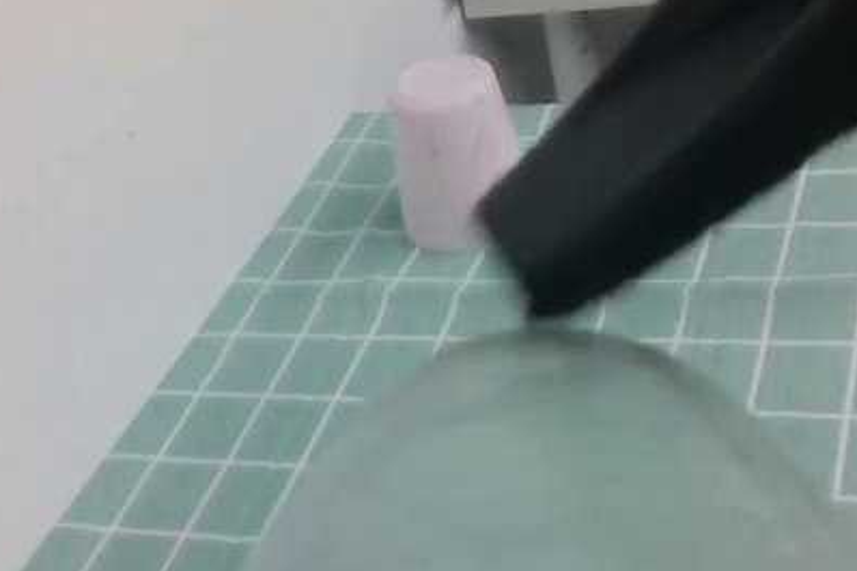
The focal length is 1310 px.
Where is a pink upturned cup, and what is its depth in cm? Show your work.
Pixel: (448, 149)
Opposite edges: (447, 58), (466, 251)
Size in pixels = sqrt((466 - 447)^2 + (251 - 58)^2) = 194 px
Physical size: about 9.4 cm
Distance from the camera = focal length * physical size / size in pixels = 1310 * 9.4 / 194 = 63.5 cm
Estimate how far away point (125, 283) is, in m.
0.604
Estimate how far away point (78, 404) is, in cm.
58.6
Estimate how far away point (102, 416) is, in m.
0.603
